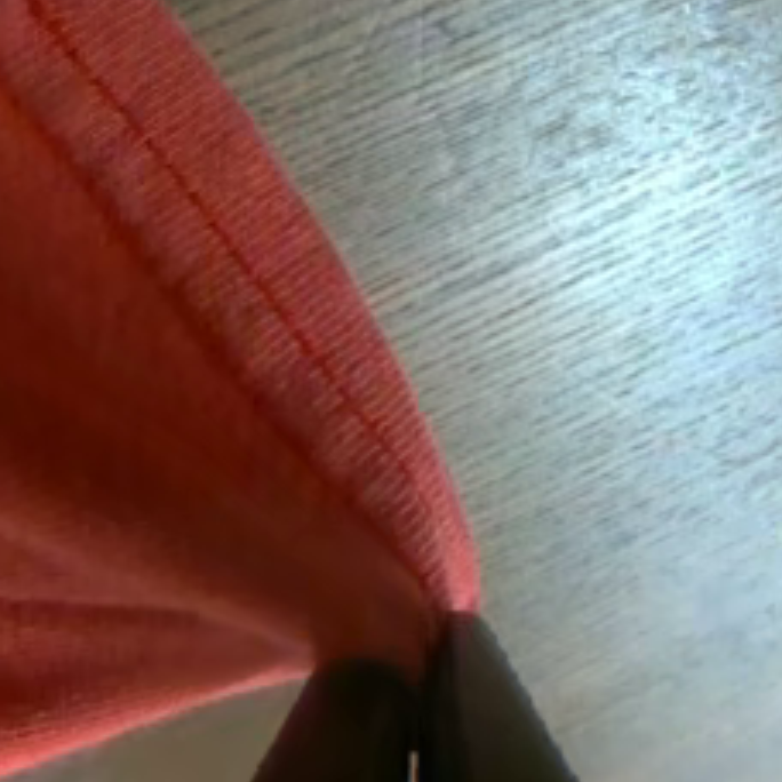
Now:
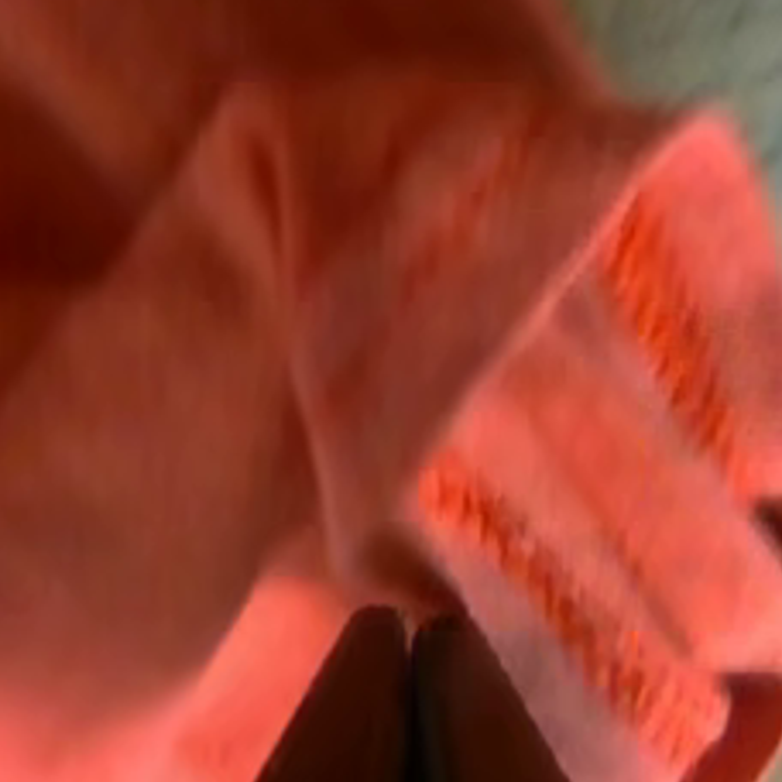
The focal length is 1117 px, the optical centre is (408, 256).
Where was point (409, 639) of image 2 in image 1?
on the gripper
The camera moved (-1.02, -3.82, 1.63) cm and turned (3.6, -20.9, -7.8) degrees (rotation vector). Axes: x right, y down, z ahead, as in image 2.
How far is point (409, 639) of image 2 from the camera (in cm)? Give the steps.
Same point in image 1: it moves with the camera, so can't triangulate
Depth ≈ 8.5 cm
